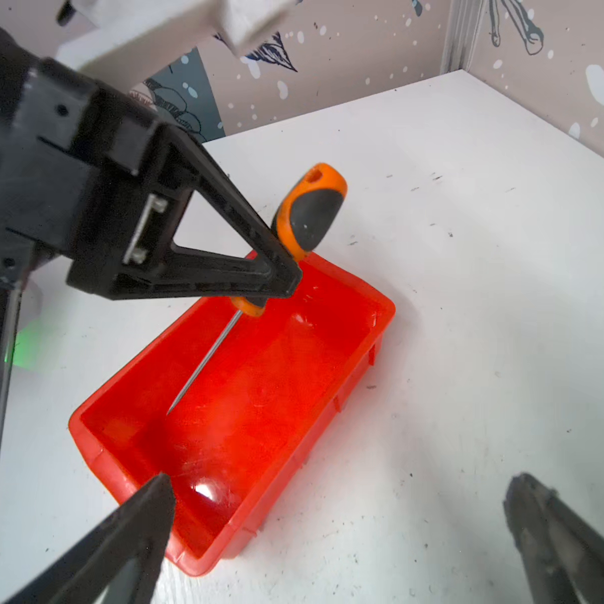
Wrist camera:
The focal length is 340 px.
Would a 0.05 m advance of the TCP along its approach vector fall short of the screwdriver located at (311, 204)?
Yes.

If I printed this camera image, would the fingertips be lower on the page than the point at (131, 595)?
No.

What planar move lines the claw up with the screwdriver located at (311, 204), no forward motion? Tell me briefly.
Needs 0.012 m left and 0.052 m up to point at the screwdriver located at (311, 204).

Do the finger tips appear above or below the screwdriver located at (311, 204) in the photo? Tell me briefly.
The finger tips appear below the screwdriver located at (311, 204) in the photo.

